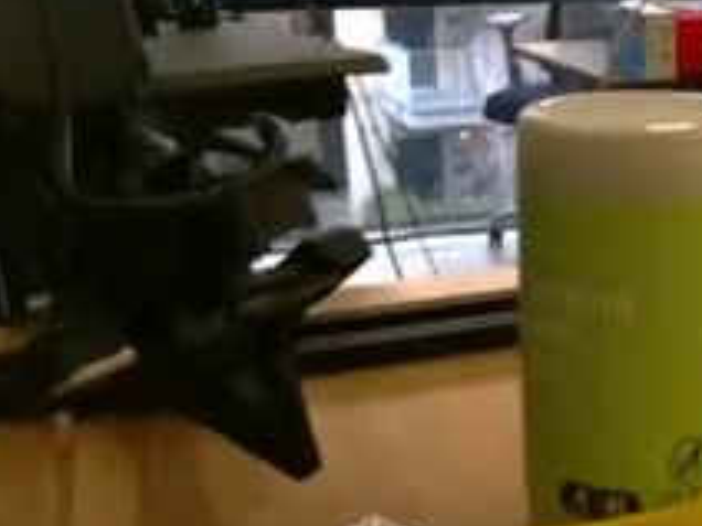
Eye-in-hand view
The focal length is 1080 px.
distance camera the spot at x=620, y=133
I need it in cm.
44.3 cm
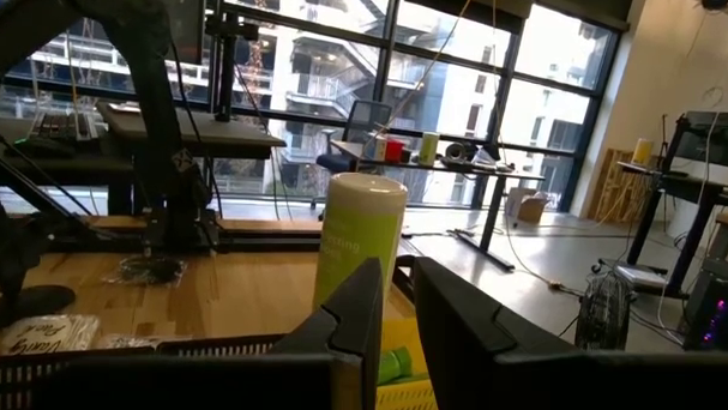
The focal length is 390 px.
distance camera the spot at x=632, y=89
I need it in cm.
454.1 cm
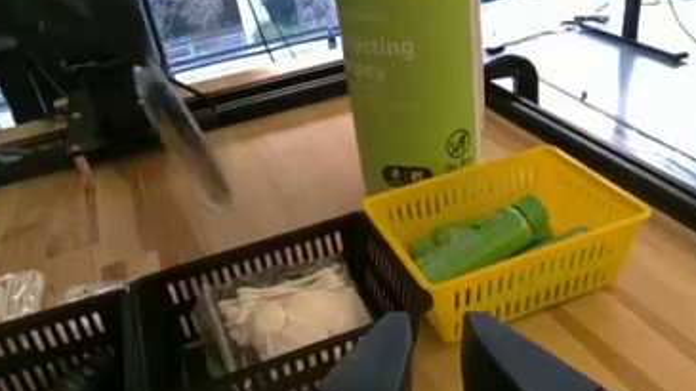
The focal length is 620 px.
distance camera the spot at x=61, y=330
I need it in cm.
36.8 cm
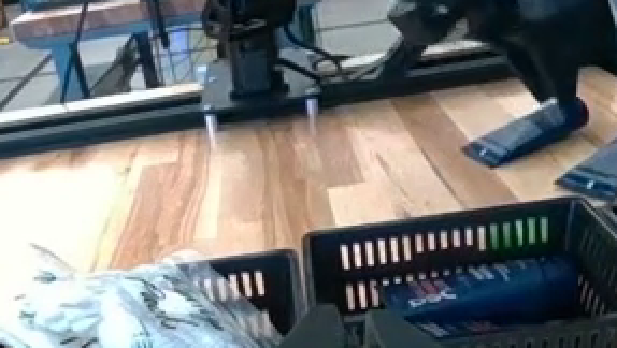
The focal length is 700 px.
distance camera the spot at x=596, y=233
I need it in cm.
35.1 cm
